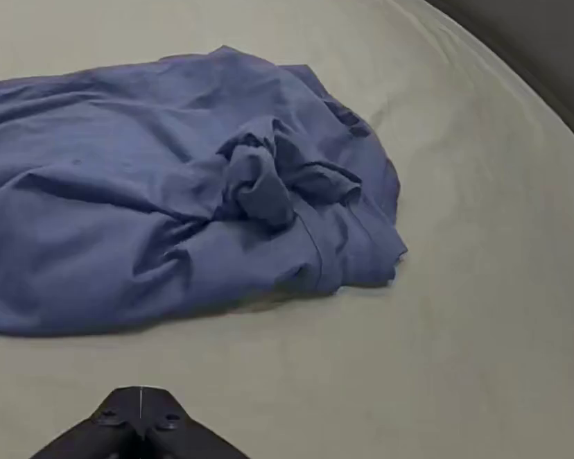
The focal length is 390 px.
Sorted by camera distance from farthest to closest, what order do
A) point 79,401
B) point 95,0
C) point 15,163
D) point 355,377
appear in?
point 95,0
point 15,163
point 355,377
point 79,401

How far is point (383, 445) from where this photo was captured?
199 mm

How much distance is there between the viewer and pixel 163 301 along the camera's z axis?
216mm

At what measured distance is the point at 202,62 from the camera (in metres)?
0.39

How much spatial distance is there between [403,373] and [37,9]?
0.82 metres

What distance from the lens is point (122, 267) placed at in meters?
0.22

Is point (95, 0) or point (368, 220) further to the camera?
point (95, 0)

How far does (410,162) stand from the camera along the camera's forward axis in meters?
0.38

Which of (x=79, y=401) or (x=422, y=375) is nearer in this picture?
(x=79, y=401)

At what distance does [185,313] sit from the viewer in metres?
0.23

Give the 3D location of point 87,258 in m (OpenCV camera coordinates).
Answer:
(-0.125, 0.019, 0.226)

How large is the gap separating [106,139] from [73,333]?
19.0 centimetres

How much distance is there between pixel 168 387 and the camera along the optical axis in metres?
0.19

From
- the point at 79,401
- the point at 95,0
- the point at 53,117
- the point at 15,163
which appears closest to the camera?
the point at 79,401

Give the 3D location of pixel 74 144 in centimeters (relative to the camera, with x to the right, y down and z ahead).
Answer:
(-18.3, -7.7, 30.6)

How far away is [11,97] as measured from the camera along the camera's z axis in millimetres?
346

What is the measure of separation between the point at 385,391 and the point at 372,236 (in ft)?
0.36

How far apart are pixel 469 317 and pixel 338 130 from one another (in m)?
0.19

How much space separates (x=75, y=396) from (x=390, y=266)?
217 millimetres

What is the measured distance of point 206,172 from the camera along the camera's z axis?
27.9 centimetres

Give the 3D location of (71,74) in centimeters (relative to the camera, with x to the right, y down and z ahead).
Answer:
(-23.2, -18.1, 37.6)

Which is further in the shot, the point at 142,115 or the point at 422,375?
the point at 142,115

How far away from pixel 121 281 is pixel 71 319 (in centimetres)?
3.8
